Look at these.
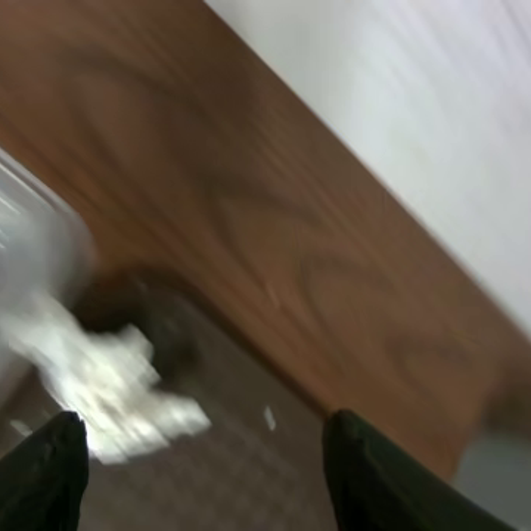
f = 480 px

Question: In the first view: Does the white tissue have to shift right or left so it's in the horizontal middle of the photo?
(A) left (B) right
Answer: B

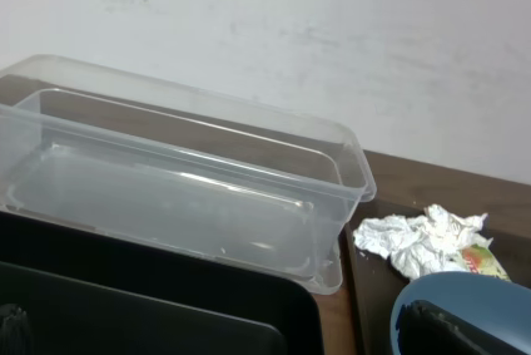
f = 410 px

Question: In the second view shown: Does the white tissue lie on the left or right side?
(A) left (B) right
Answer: B

